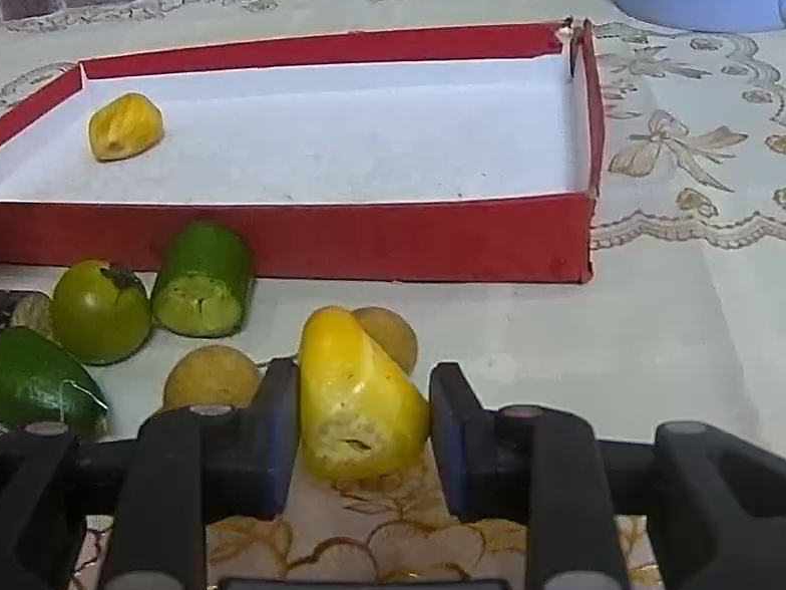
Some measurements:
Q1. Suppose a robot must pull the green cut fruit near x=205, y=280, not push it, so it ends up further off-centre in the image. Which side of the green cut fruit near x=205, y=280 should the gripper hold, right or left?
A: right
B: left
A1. B

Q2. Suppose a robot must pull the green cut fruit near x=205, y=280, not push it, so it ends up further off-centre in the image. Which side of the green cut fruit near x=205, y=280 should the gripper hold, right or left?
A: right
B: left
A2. B

